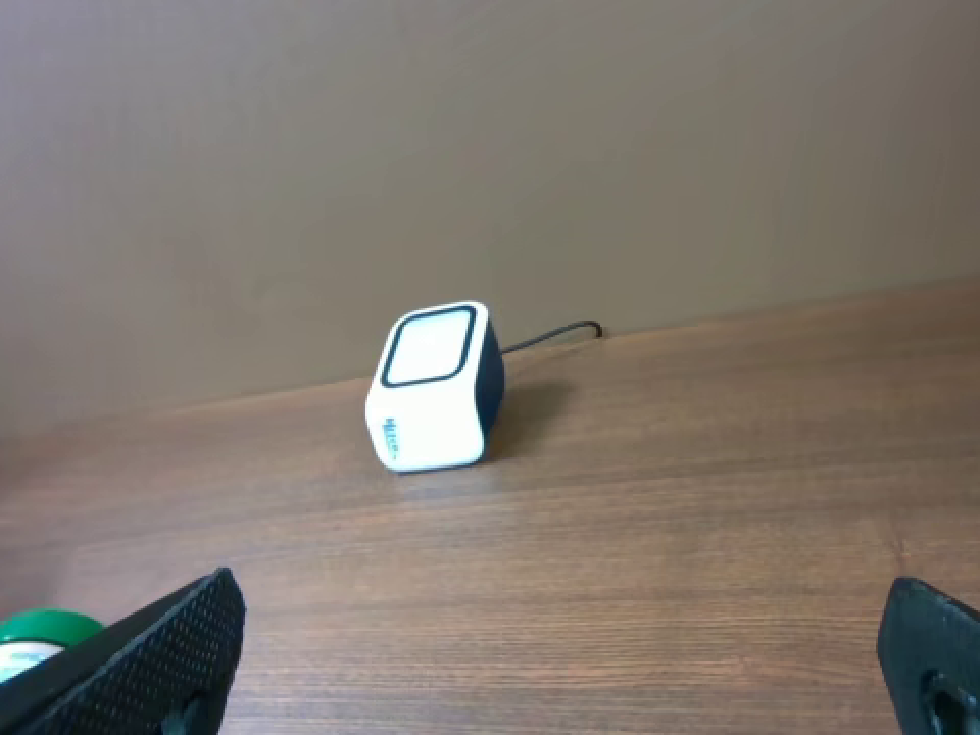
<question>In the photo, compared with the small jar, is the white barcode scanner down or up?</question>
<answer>up</answer>
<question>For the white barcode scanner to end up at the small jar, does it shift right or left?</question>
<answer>left</answer>
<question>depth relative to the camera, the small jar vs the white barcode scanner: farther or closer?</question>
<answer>closer</answer>
